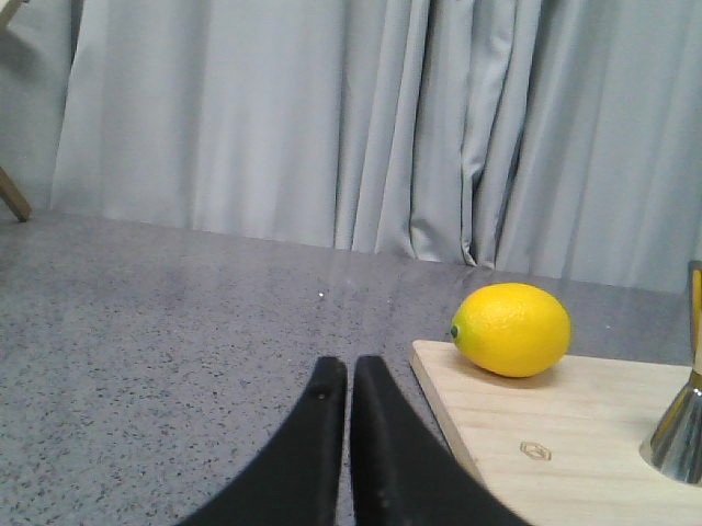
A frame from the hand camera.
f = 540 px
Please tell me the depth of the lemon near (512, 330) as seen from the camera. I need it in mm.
364 millimetres
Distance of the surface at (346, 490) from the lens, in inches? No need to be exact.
4 inches
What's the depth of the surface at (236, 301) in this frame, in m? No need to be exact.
0.51 metres
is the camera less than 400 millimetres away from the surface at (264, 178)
No
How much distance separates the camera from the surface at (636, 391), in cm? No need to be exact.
41 centimetres
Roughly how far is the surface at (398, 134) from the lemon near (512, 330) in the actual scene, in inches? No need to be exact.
16 inches
